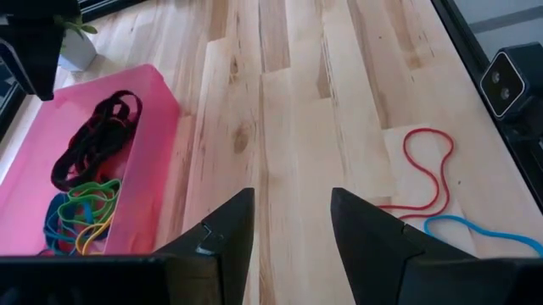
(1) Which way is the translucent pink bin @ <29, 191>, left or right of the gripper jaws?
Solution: left
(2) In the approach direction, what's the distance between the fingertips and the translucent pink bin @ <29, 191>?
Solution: 21.7 cm
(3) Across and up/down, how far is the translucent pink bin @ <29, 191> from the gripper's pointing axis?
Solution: 32.7 cm left, then 10.8 cm down
